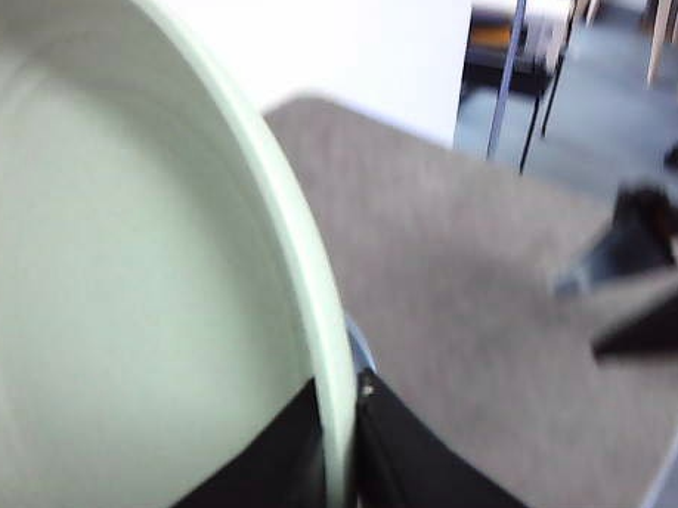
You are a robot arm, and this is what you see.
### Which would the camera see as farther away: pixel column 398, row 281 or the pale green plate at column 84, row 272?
Pixel column 398, row 281 is further away.

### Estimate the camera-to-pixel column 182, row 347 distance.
The depth is 17.9 centimetres.

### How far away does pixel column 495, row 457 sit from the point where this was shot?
Roughly 67.7 centimetres.

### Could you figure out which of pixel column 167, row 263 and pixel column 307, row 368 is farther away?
It would be pixel column 167, row 263.

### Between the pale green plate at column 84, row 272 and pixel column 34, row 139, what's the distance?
4.1 centimetres

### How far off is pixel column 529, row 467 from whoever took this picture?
That's 66.9 centimetres.

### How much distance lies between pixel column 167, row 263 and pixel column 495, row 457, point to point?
Approximately 57.6 centimetres.

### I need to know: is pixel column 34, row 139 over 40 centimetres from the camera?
No.

